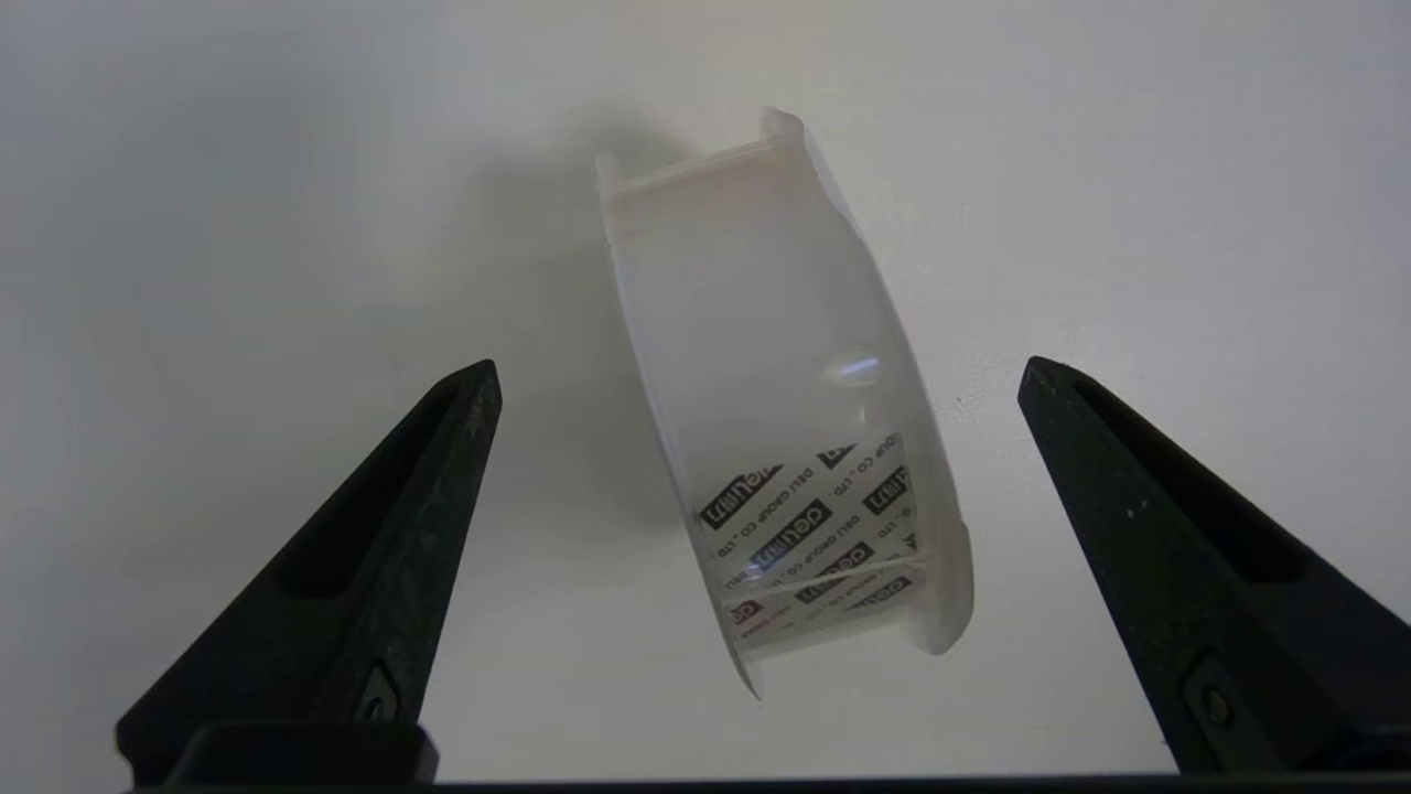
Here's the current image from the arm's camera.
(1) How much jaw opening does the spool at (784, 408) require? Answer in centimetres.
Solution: 4cm
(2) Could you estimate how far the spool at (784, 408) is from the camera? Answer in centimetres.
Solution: 10cm
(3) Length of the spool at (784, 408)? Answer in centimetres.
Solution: 8cm
